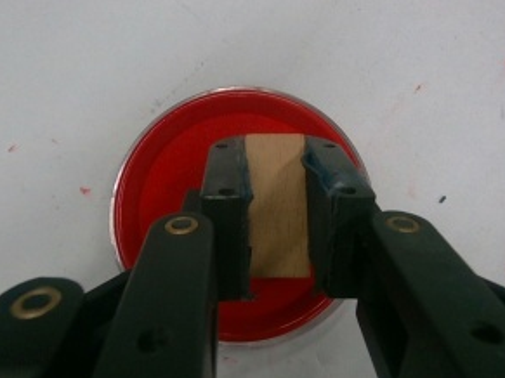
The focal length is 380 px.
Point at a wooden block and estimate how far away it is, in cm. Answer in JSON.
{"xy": [276, 208], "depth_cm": 10.0}
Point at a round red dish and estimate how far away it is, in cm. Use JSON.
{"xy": [229, 111], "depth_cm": 12.1}
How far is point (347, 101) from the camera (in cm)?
13.3
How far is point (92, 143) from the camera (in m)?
0.13
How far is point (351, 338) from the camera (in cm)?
11.8
